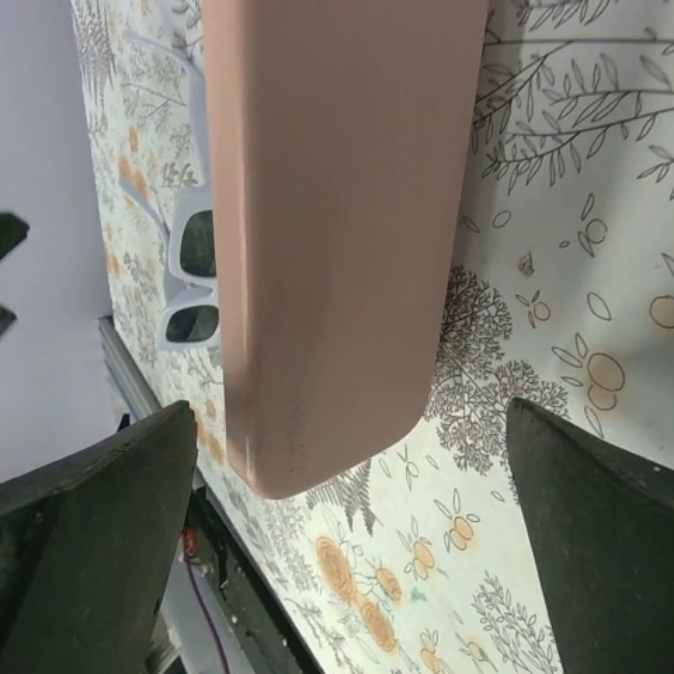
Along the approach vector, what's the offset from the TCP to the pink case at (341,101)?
29 mm

